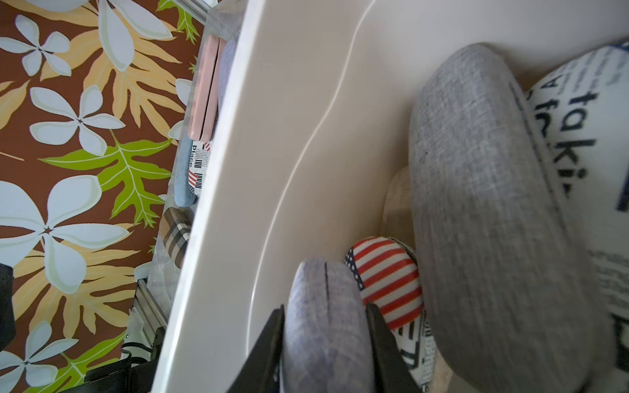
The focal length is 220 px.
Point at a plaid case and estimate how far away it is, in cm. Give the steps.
Location: (173, 224)
Opposite edges: (168, 253), (179, 209)
Size in the image = sqrt((179 - 168)**2 + (253 - 209)**2) = 45 px
True size ~ 8.7 cm
Distance = focal length * true size / size in the image = 220 * 8.7 / 45 = 42.5 cm
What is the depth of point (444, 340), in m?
0.091
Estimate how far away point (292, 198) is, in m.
0.112
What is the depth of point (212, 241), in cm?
8.8
